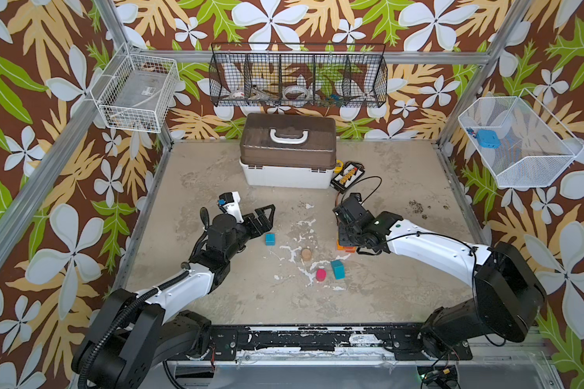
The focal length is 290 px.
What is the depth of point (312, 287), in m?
0.852
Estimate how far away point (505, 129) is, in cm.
89.6
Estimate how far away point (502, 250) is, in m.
0.465
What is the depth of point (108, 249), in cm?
86.7
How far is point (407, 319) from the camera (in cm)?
79.8
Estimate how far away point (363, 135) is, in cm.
125.5
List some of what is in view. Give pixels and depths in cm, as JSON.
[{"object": "black battery pack", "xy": [352, 171], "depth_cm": 110.1}, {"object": "black wire basket", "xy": [249, 77], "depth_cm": 99.6}, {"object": "blue device in basket", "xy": [487, 138], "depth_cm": 87.2}, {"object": "black base rail", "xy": [372, 342], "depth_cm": 76.8}, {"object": "white box with brown lid", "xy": [276, 150], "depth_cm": 91.3}, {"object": "teal rectangular block", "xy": [338, 268], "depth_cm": 87.5}]
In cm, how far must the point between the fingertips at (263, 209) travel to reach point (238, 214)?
10.7
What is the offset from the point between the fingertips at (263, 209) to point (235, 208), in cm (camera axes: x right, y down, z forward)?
-6.8, -1.4, -8.3
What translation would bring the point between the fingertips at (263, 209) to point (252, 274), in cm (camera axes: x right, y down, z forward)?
-3.4, 19.9, 1.4
